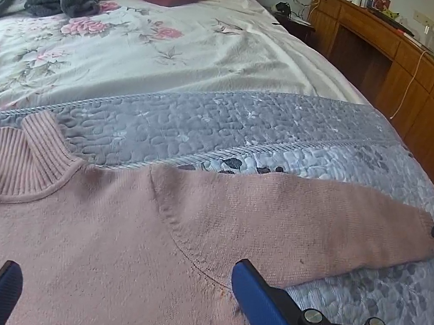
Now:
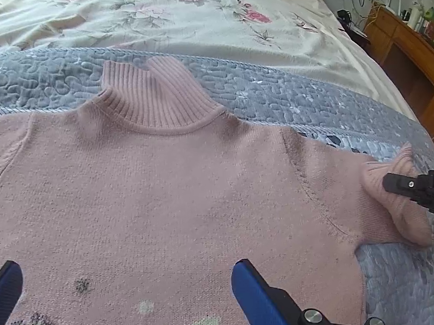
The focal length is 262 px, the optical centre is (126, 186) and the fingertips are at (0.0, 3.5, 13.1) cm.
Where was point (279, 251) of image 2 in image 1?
[129, 318]
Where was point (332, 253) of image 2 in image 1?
[204, 314]
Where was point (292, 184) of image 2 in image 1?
[157, 235]
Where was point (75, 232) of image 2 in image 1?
out of view
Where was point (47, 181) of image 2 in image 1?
out of view
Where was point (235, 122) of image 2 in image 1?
[95, 174]
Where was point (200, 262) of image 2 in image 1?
out of view
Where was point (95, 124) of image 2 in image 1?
out of view
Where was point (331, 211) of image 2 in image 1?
[209, 261]
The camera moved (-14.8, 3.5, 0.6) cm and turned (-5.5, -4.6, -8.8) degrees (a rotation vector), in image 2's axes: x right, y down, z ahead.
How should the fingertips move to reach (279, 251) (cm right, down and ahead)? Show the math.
In image 1: (129, 318)
Lens distortion: too large to triangulate
Depth by eye ≈ 22.0 cm
Right of the camera ≈ 15.0 cm
Down from the camera ≈ 6.4 cm
From the fingertips = (right, down, depth) − fingertips = (15.0, 6.4, 22.0) − (0.0, 3.5, 13.1) = (15.0, 2.9, 8.9) cm
Between the fingers? no
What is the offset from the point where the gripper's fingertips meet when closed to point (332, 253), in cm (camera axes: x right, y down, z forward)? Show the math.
In image 1: (204, 314)
Lens distortion: too large to triangulate
Depth by eye ≈ 20.9 cm
Right of the camera ≈ 21.9 cm
Down from the camera ≈ 7.2 cm
From the fingertips = (right, down, depth) − fingertips = (21.9, 7.2, 20.9) − (0.0, 3.5, 13.1) = (21.9, 3.7, 7.8) cm
Between the fingers? no
